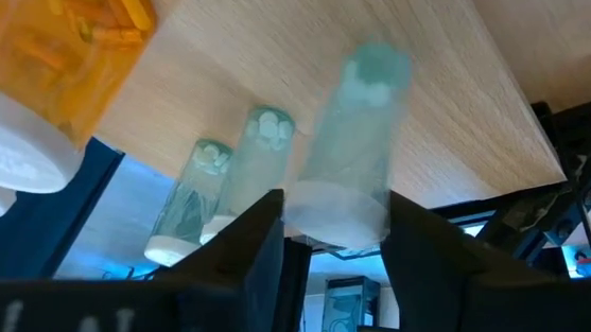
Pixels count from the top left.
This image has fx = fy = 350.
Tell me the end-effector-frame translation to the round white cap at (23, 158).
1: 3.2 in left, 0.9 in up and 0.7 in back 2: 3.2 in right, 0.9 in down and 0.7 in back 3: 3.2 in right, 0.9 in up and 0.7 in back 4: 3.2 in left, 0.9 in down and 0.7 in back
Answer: 1
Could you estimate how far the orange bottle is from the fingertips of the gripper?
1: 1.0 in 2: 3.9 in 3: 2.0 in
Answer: 2
